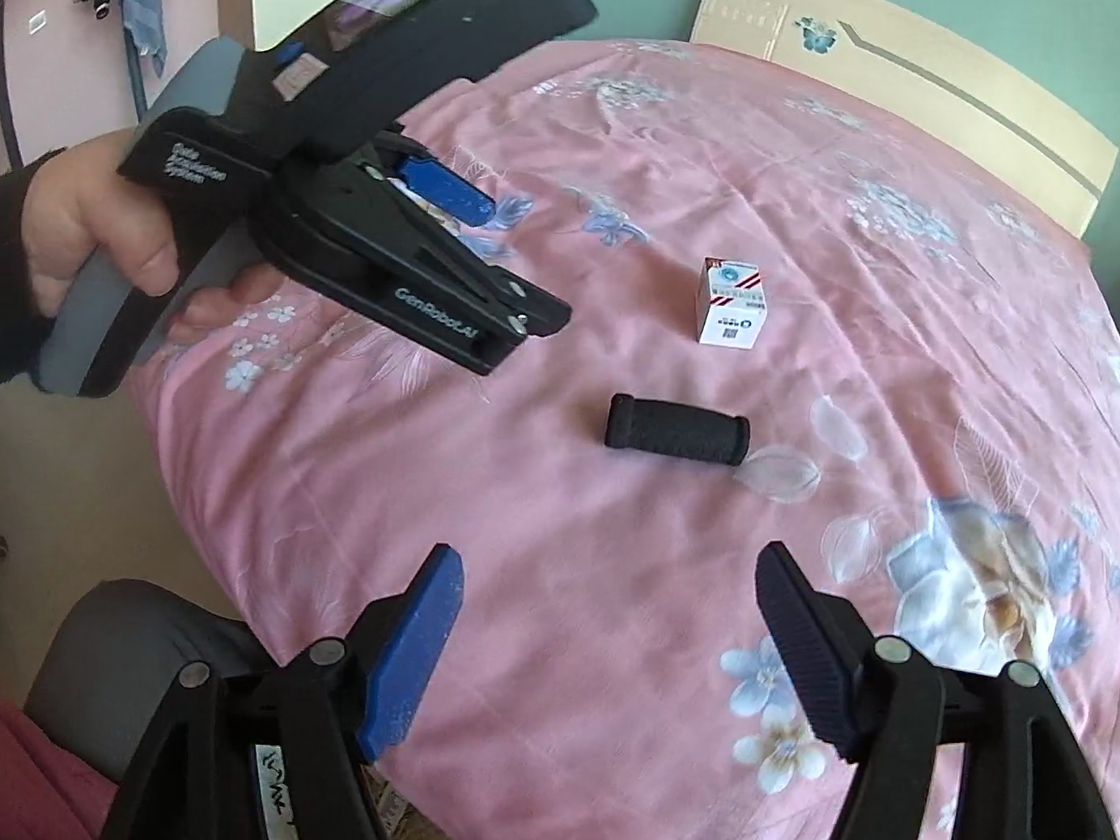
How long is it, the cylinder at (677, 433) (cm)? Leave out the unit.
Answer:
8.5
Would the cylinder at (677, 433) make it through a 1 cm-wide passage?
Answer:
no
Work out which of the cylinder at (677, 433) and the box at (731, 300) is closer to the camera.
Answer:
cylinder
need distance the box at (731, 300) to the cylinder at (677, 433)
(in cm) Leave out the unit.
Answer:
12.5
